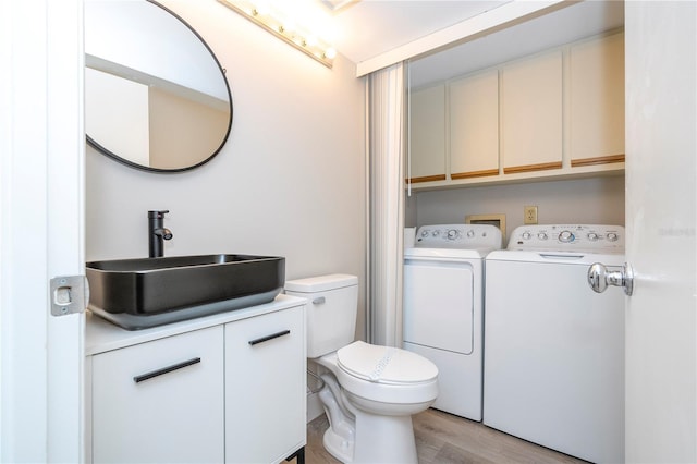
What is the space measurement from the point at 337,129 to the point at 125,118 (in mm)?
1146

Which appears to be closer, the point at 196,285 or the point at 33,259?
the point at 33,259

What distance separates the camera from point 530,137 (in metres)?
2.06

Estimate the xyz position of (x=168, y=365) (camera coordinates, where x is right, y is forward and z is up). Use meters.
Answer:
(-0.48, 0.85, -0.36)

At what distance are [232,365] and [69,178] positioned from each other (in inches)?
27.9

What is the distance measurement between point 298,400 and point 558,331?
1305 mm

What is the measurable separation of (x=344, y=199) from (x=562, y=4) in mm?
1427

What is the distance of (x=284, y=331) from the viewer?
1.15 meters

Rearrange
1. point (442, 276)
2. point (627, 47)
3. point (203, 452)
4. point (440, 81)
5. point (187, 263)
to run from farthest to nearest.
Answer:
point (440, 81)
point (442, 276)
point (187, 263)
point (203, 452)
point (627, 47)

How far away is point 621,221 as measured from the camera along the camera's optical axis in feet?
6.63

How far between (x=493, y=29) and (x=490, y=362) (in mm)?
1779

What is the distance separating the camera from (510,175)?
2137 millimetres

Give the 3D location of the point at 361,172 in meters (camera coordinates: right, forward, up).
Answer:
(0.09, 2.18, 0.40)

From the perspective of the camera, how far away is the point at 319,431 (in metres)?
1.73

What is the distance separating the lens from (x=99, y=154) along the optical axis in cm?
107

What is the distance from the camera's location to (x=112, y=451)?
0.77m

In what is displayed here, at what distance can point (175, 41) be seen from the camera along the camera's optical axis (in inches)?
48.9

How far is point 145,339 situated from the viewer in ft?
2.66

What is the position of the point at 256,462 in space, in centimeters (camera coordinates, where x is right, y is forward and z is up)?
(-31, 108, -78)

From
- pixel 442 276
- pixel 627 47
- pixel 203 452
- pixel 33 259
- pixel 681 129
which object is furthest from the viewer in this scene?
pixel 442 276

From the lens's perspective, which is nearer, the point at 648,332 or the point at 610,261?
the point at 648,332

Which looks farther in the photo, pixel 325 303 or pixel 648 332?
pixel 325 303

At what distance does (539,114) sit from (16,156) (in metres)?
2.39
